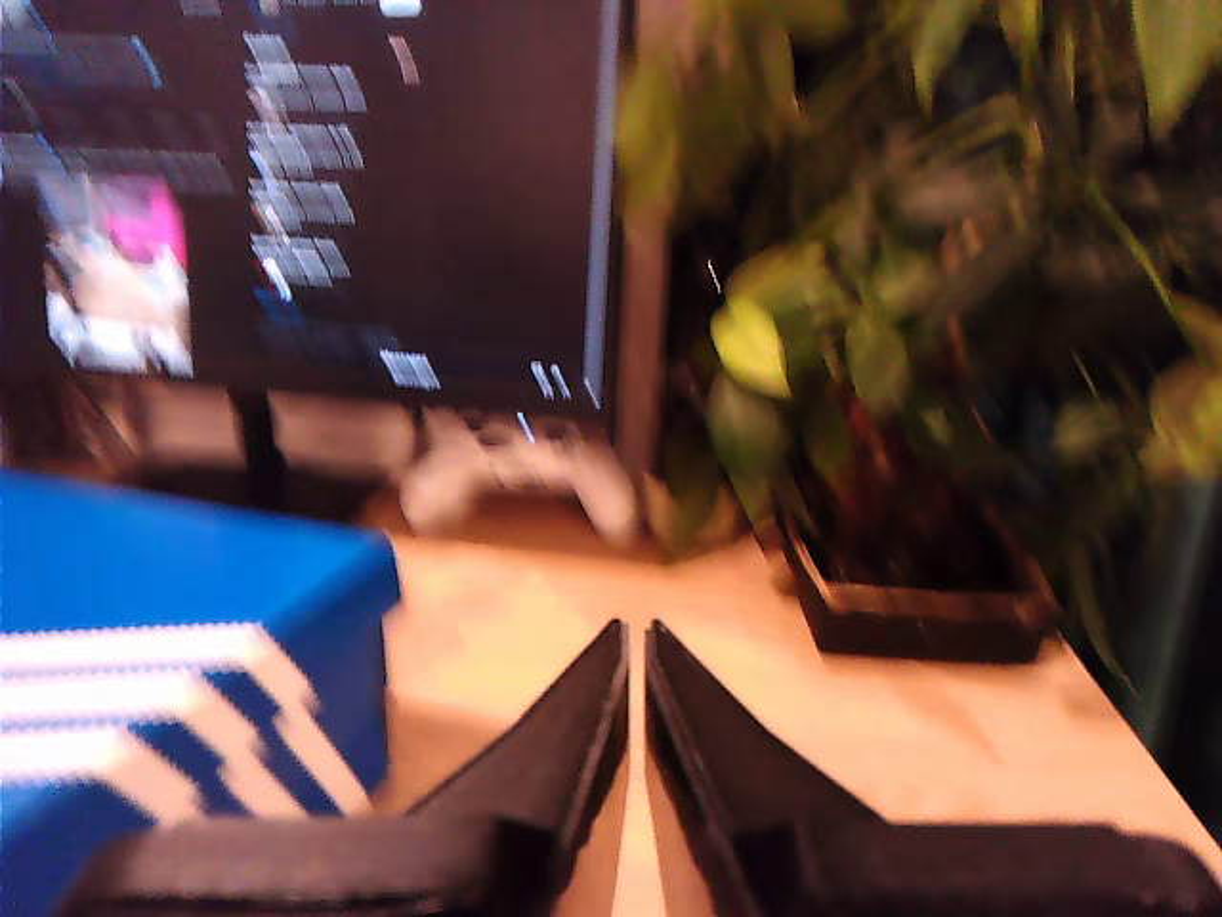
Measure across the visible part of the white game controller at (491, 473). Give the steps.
Actual size ≈ 15.5 cm
Edge pixels: (408, 469), (629, 482)
Size in the image = sqrt((629 - 408)^2 + (482 - 469)^2) = 221 px
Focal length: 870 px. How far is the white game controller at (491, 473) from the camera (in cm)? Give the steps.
Distance = focal length * actual size / size in the image = 870 * 15.5 / 221 = 61.0 cm
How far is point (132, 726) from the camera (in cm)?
22.3
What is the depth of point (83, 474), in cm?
65.8
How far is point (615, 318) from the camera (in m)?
0.463
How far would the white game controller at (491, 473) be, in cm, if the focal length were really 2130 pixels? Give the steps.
Distance = focal length * actual size / size in the image = 2130 * 15.5 / 221 = 149.4 cm
